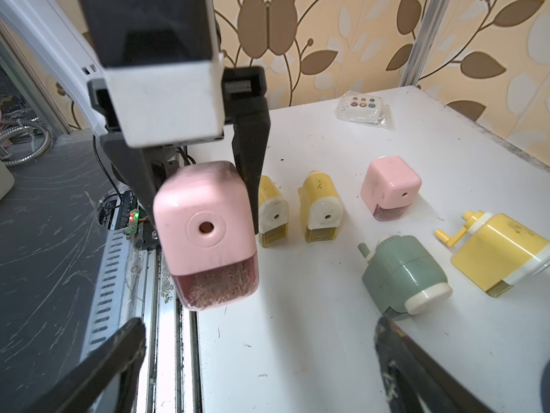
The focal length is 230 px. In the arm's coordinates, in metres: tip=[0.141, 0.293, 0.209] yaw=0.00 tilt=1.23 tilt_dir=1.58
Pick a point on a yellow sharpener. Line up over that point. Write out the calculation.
Yellow sharpener: pixel (506, 253)
Spot straight below the gripper: (268, 401)
Gap right in the picture ≈ 0.280 m
Gap up in the picture ≈ 0.121 m
Picture right, in the arm's axes = (cos(yaw), sin(yaw)) = (cos(0.00), sin(0.00)) = (1.000, 0.000)
Picture up, in the arm's axes = (-sin(yaw), cos(yaw)) = (0.000, 1.000)
Move = gap right · picture right + gap up · picture up = 0.280 · (1.000, 0.000) + 0.121 · (0.000, 1.000) = (0.280, 0.121) m
Target = tip + move = (0.141, 0.293) + (0.280, 0.121) = (0.421, 0.414) m
Length of the move = √(0.280² + 0.121²) = 0.305 m
Lined up before the move (within 0.02 m)? 0.305 ≥ 0.02, so no
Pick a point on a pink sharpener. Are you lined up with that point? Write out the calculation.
Pink sharpener: pixel (391, 184)
Spot straight below the gripper: (268, 401)
Gap right in the picture ≈ 0.184 m
Gap up in the picture ≈ 0.227 m
Picture right, in the arm's axes = (cos(yaw), sin(yaw)) = (cos(0.00), sin(0.00)) = (1.000, 0.000)
Picture up, in the arm's axes = (-sin(yaw), cos(yaw)) = (0.000, 1.000)
Move = gap right · picture right + gap up · picture up = 0.184 · (1.000, 0.000) + 0.227 · (0.000, 1.000) = (0.184, 0.227) m
Target = tip + move = (0.141, 0.293) + (0.184, 0.227) = (0.325, 0.520) m
Length of the move = √(0.184² + 0.227²) = 0.292 m
Lined up (within 0.02 m)? 0.292 ≥ 0.02, so no
